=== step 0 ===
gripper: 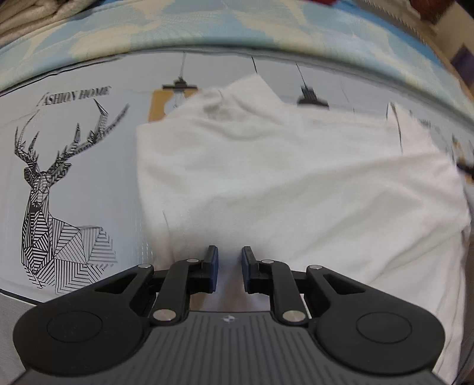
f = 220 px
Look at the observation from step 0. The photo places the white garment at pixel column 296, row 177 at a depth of 0.19 m.
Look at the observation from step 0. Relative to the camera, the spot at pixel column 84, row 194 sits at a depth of 0.17 m.
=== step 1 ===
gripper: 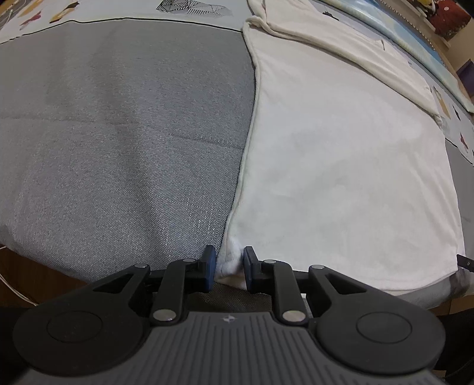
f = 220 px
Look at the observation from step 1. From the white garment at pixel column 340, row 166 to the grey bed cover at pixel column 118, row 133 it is 0.23 m.
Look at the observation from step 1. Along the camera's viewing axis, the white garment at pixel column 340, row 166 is 0.22 m out.
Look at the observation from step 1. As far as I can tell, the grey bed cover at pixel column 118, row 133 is 0.18 m from the camera.
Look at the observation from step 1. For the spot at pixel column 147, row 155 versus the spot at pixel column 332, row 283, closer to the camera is the spot at pixel column 332, row 283.
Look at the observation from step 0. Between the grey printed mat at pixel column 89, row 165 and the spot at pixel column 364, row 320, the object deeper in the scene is the grey printed mat at pixel column 89, row 165.
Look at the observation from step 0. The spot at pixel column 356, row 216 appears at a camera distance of 0.19 m.
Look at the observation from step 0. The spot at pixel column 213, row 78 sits 0.23 m from the camera.
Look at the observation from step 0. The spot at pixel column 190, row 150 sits 0.18 m from the camera.
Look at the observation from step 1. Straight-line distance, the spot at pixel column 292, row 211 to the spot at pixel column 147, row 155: 0.13 m.
